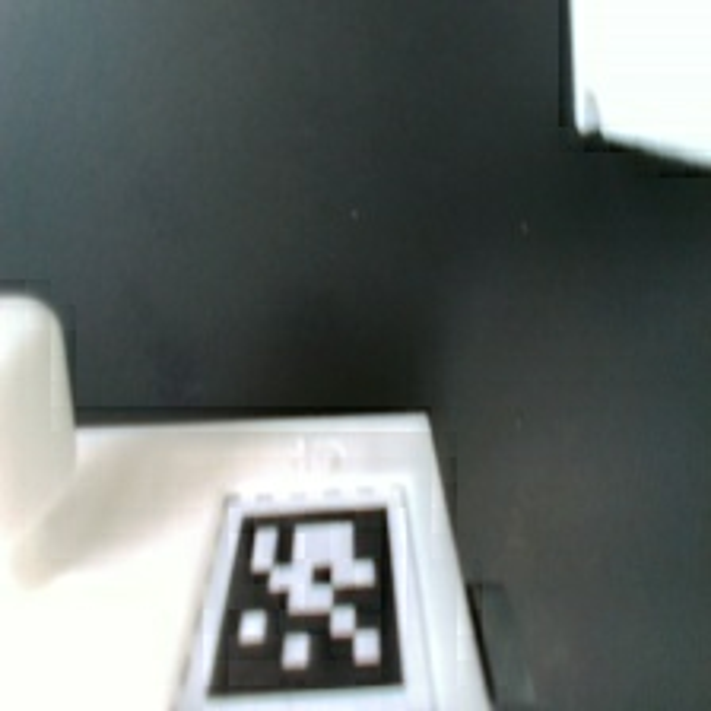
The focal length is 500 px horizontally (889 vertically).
Input: Estimate the distance between the camera and pixel x=39, y=287.
Output: 101 millimeters
Input: How far is pixel x=680, y=172 from where the picture was taken?
Output: 97 millimeters
Input: Estimate the distance that separates pixel x=39, y=287 and pixel x=680, y=172.
Output: 127 millimeters
Input: Estimate how far from the lens pixel x=106, y=315 is.
Output: 102 millimeters
Input: What's the distance to pixel x=677, y=585 from the camera position?
Output: 112 millimeters
Input: Say the depth of pixel x=588, y=585.
Output: 112 millimeters
Input: depth from camera for pixel x=569, y=407
Output: 105 millimeters
Input: depth from camera for pixel x=664, y=379
Output: 104 millimeters
